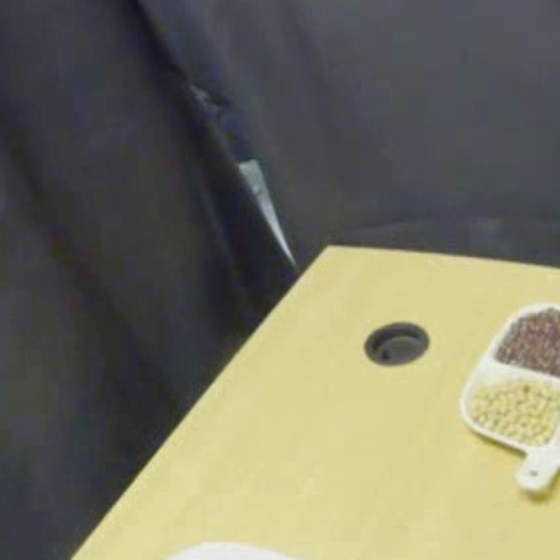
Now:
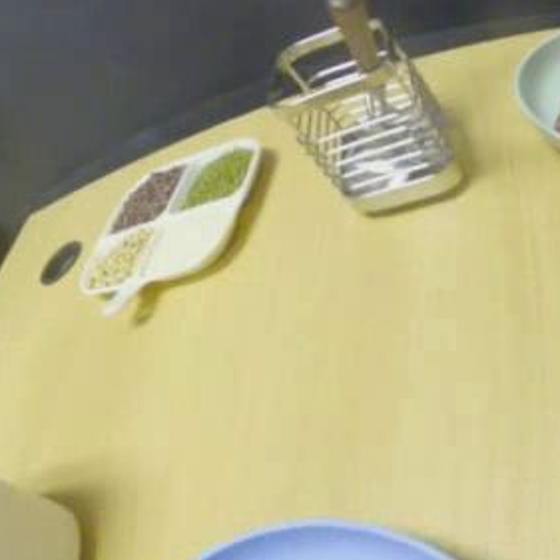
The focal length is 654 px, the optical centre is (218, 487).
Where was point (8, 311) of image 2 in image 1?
[313, 371]
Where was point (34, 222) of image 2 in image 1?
[337, 260]
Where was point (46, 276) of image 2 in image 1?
[373, 350]
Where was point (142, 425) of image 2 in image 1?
out of view
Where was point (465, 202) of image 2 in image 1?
out of view
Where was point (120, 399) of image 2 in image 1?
out of view
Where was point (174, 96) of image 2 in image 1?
out of view
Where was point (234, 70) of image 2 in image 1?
out of view
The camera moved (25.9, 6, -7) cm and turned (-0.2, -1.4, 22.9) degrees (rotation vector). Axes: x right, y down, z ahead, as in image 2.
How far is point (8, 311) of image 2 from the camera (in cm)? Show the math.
Match in image 1: (313, 371)
Lens distortion: too large to triangulate
Estimated depth ~ 63.8 cm
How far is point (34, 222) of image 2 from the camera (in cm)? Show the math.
Match in image 1: (337, 260)
Lens distortion: too large to triangulate
Estimated depth ~ 74.9 cm
